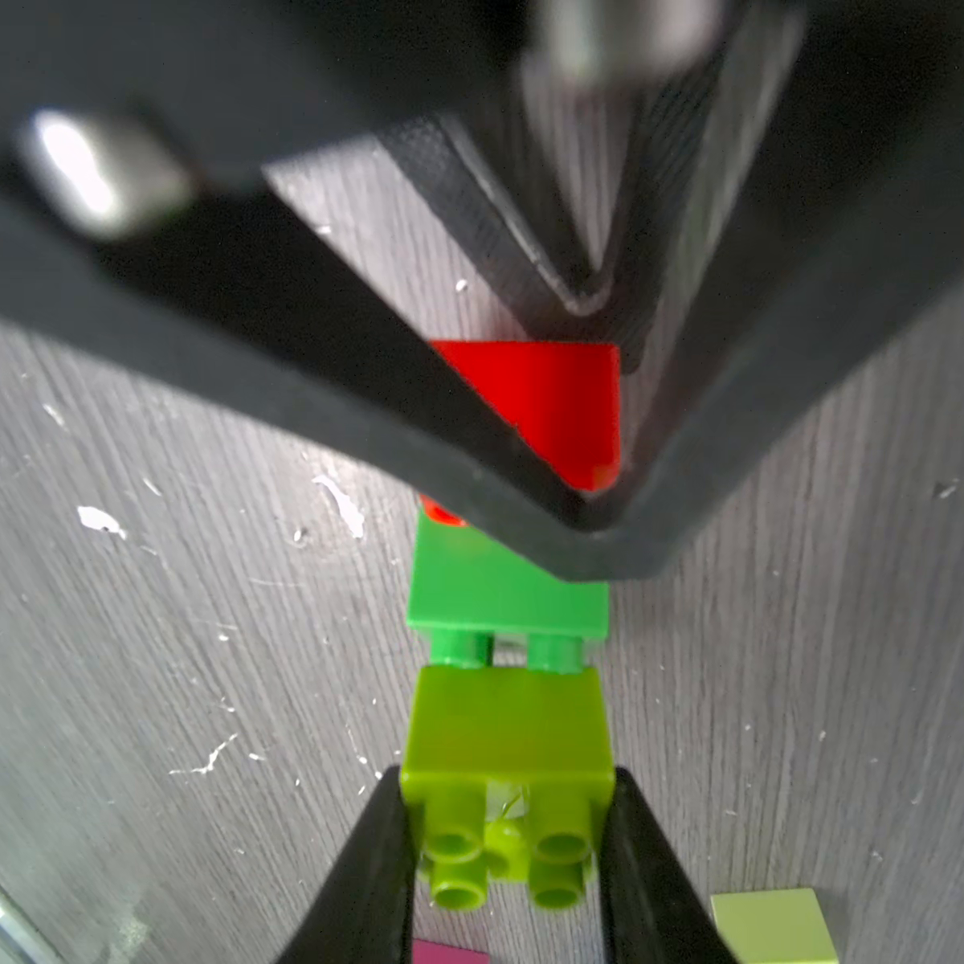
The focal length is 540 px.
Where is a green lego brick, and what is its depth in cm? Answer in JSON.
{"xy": [509, 757], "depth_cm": 8.1}
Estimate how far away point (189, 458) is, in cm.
12.0
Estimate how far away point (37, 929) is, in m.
0.22
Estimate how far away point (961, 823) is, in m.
0.15
